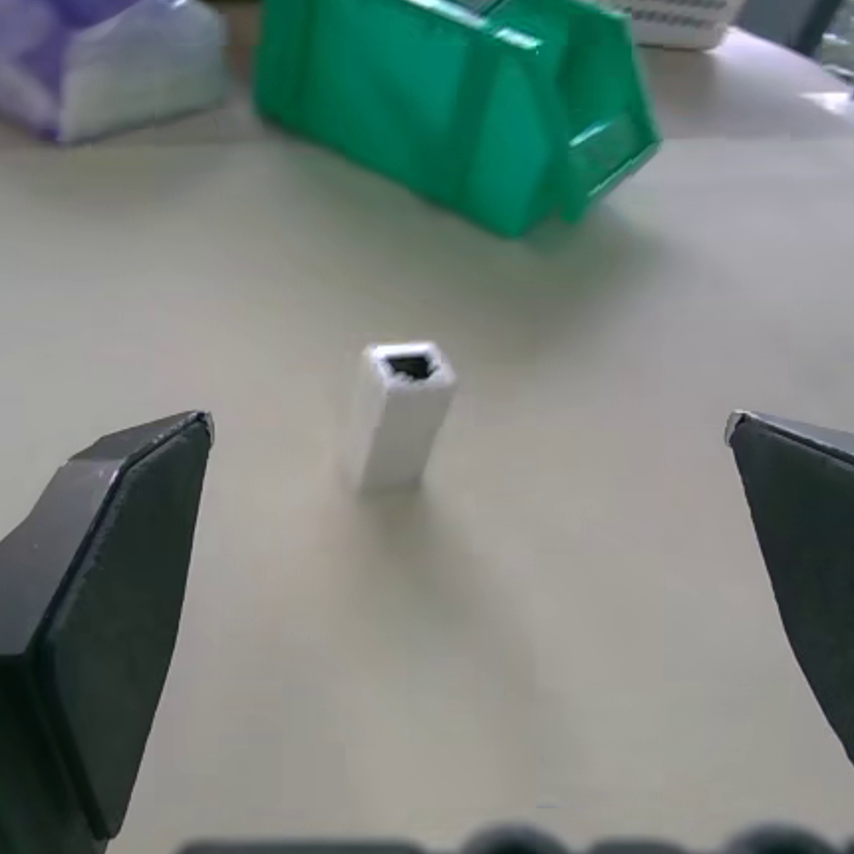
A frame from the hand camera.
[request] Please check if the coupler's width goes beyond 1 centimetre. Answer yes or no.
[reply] Yes
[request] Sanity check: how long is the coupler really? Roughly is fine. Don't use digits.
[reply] Four centimetres
